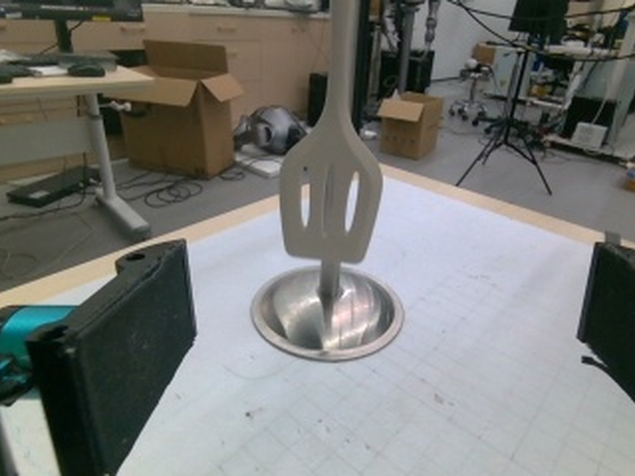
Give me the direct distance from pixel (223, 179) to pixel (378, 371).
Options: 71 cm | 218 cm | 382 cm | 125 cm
218 cm
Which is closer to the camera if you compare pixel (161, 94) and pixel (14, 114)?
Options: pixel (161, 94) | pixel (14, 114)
pixel (14, 114)
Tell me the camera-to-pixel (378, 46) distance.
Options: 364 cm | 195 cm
364 cm
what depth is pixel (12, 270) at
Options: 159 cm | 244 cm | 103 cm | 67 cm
159 cm
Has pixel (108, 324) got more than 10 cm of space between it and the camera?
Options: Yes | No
No
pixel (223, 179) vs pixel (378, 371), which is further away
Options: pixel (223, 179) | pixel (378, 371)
pixel (223, 179)
